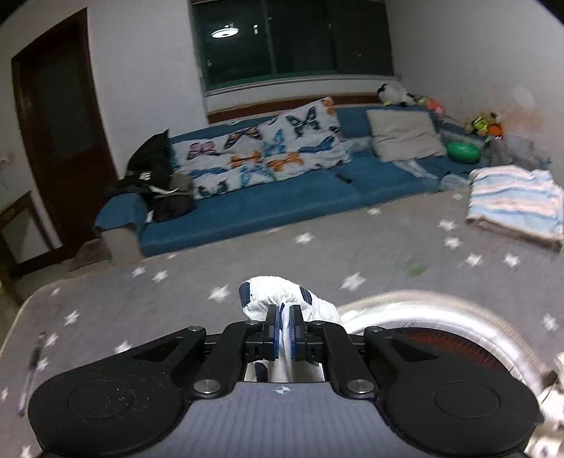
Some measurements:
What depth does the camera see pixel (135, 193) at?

4 feet.

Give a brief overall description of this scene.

A room is seen from behind a black gripper, which has a white cloth with dark spots at its fingers. Beyond it is a grey surface printed with white stars, and a blue sofa with cushions stands against the wall under a dark window. There is a dark brown door on the left.

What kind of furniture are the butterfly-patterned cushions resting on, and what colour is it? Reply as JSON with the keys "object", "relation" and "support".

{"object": "butterfly-patterned cushions", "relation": "on", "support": "blue sofa"}

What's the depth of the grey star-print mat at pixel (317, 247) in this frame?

1 foot.

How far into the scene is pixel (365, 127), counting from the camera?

6 feet.

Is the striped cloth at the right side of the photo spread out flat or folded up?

Folded up.

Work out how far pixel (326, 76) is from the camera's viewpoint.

7 feet.

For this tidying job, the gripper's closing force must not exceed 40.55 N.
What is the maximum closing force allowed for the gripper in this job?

The maximum closing force allowed is 40.55 N.

